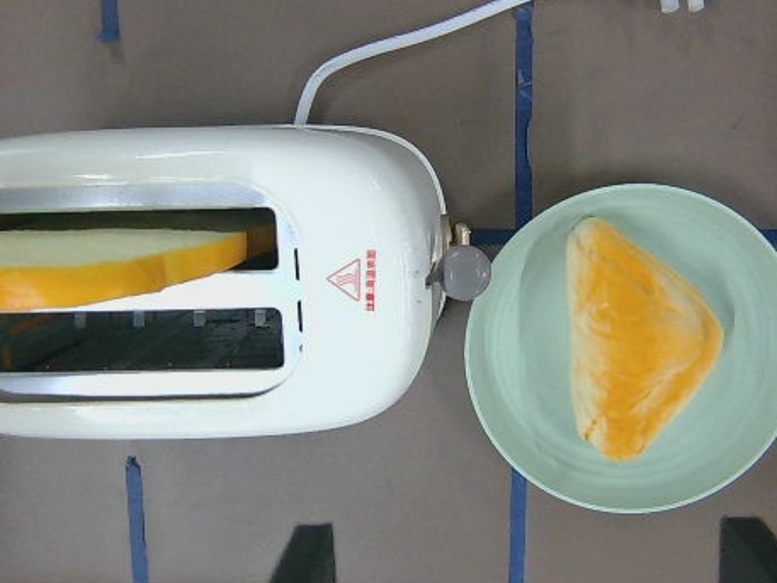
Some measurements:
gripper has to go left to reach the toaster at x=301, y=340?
yep
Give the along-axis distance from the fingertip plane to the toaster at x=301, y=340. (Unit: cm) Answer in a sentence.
The remaining forward travel before the fingers are even with the toaster at x=301, y=340 is 16.7 cm.
